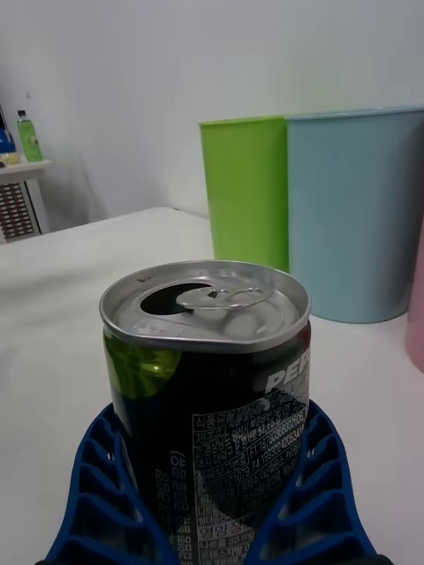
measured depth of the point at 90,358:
15 inches
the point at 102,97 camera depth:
46 inches
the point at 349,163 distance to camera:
13 inches
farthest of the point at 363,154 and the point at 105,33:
the point at 105,33
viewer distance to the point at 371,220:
13 inches
